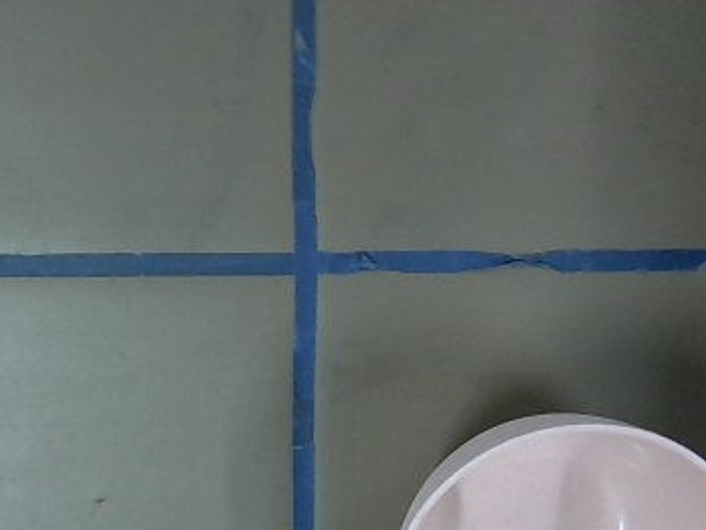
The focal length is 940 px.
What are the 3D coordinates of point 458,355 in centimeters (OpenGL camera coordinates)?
(4.7, -4.0, -41.7)

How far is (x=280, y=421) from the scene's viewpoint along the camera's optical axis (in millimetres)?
416

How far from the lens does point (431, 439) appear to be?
0.424m

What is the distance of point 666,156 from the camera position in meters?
0.406

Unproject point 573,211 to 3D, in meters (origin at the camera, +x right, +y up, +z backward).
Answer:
(0.095, 0.023, -0.408)

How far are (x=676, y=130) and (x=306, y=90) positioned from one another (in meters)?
0.157

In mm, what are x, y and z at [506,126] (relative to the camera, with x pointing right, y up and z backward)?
(64, 58, -400)

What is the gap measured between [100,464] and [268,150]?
15.9cm

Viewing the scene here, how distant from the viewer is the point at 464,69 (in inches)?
15.54

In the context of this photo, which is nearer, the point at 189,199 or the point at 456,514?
the point at 189,199

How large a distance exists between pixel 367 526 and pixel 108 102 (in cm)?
22.1

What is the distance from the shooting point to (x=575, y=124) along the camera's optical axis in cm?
40.2

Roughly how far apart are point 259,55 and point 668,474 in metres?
0.243

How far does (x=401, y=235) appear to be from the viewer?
1.330 ft

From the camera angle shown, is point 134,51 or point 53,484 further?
point 53,484

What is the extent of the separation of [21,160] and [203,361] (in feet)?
0.373

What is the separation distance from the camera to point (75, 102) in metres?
0.387

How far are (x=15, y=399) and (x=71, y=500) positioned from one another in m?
0.053

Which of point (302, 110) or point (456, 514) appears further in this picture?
point (456, 514)

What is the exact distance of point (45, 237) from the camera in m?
0.395

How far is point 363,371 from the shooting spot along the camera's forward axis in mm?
415
